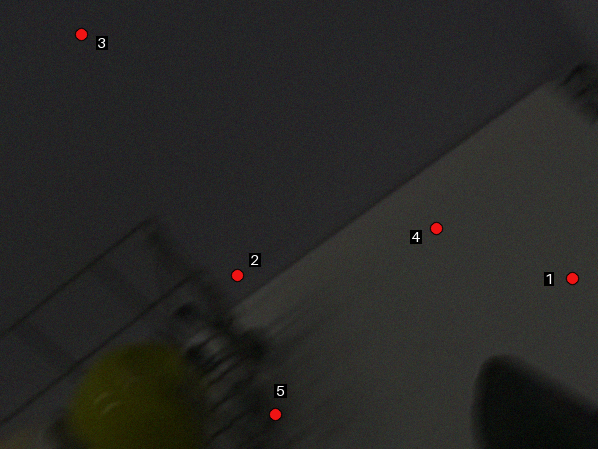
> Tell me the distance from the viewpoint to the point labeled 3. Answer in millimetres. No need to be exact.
701 millimetres
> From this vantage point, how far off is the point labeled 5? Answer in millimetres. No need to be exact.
713 millimetres
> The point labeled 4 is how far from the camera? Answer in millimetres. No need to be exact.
765 millimetres
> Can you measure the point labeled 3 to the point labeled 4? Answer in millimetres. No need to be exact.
337 millimetres
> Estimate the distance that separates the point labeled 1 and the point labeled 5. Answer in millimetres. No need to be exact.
256 millimetres
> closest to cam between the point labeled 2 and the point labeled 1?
the point labeled 1
